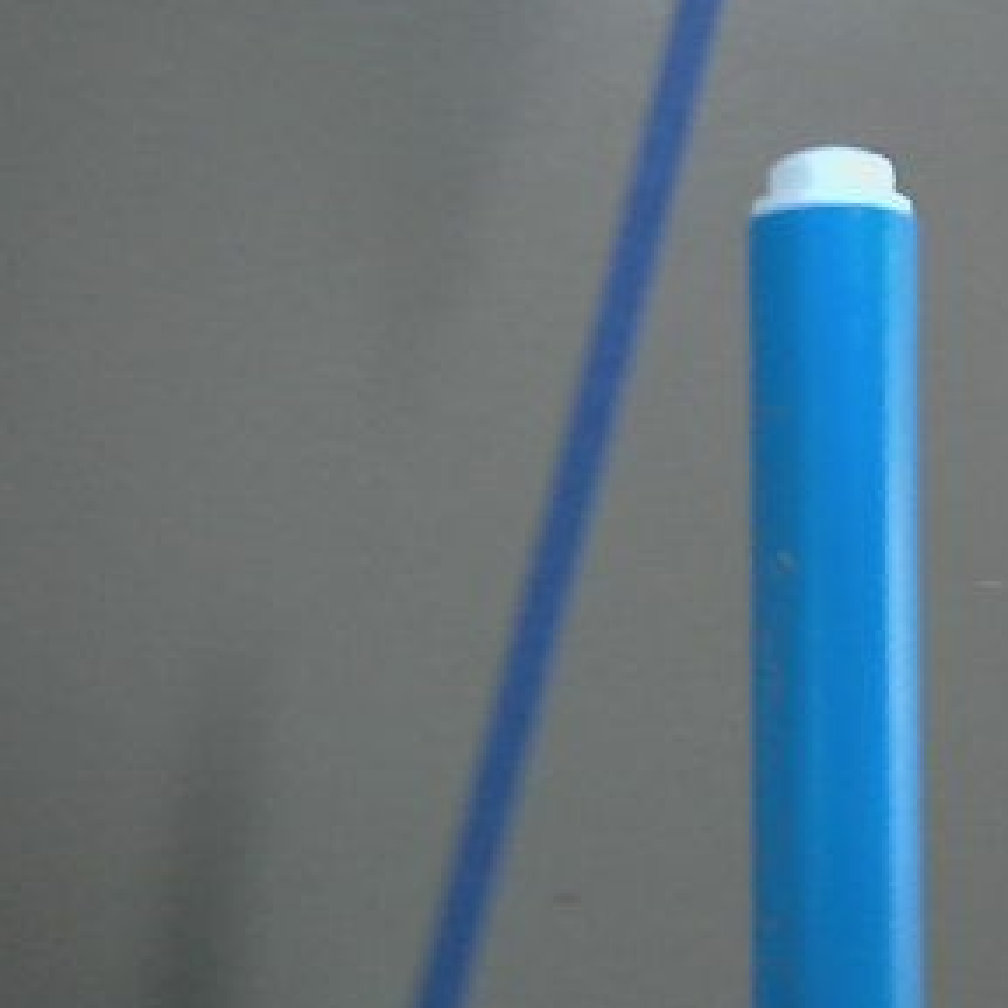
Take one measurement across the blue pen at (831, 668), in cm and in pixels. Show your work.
Actual size ~ 1.3 cm
Opposite edges: (752, 669), (913, 667)
Apparent size = sqrt((913 - 752)**2 + (669 - 667)**2) = 161 px
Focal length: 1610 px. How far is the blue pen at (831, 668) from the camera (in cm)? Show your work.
Depth = focal length * actual size / apparent size = 1610 * 1.3 / 161 = 13.0 cm
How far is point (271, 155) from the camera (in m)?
0.333
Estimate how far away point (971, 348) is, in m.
0.370
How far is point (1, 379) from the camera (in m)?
0.318
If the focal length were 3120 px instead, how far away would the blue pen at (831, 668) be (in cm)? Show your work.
Depth = focal length * actual size / apparent size = 3120 * 1.3 / 161 = 25.2 cm
